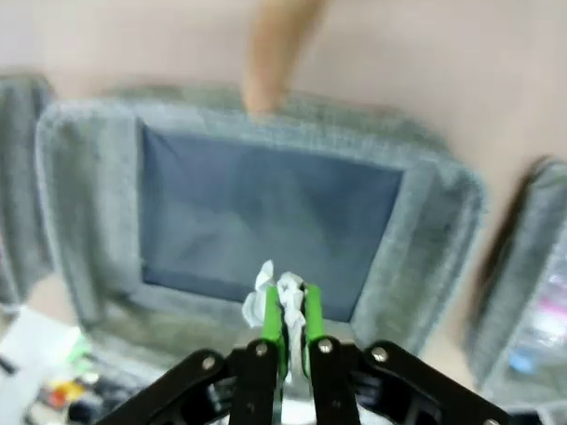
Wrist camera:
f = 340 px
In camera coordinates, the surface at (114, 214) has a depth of 27.7cm.
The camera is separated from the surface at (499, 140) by 23.1cm.
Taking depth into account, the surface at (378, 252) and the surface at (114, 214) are 22.9cm apart.
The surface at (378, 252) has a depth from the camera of 27.2cm.
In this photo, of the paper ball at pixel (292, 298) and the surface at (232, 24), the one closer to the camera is the paper ball at pixel (292, 298).
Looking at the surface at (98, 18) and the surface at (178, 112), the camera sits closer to the surface at (178, 112).
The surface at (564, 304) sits 22.9cm from the camera.
